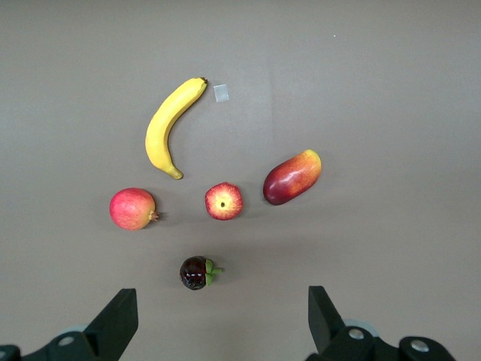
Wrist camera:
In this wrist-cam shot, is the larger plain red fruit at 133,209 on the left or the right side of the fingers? Left
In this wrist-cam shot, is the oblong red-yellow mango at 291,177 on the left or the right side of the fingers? Right
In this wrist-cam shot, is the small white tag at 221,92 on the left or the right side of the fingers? Left
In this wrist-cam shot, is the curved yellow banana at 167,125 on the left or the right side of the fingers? Left
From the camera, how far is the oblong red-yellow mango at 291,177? Approx. 0.502 m
